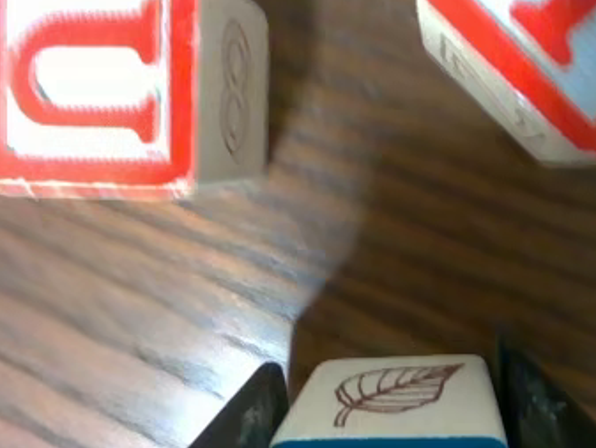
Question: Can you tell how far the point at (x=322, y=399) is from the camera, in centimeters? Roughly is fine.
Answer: Approximately 8 centimeters

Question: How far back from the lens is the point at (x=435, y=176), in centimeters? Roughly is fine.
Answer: Approximately 9 centimeters

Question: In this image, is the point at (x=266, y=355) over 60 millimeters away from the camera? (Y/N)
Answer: Y

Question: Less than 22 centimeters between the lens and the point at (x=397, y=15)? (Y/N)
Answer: Y

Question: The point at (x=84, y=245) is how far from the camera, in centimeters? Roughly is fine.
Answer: Approximately 11 centimeters

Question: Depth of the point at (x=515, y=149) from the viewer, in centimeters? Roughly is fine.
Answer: Approximately 9 centimeters

